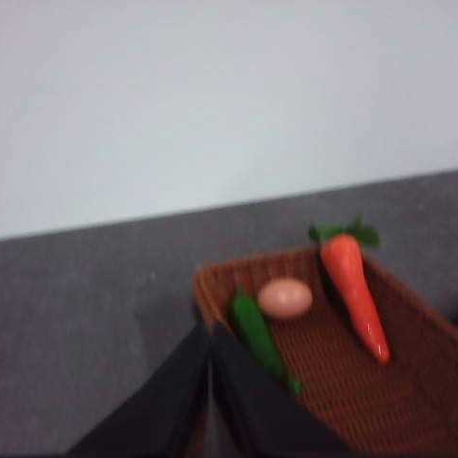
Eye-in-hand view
1. will need to grip the pinkish egg, how wide is it
5.8 cm
2. Where along the depth axis is the brown wicker basket, counting from the camera?
38.2 cm
3. What depth would a depth sensor at the camera report for the red-orange carrot?
44.4 cm
4. Could you work out the distance between the red-orange carrot at pixel column 354, row 292 and the green vegetable at pixel column 258, row 335?
11.3 cm
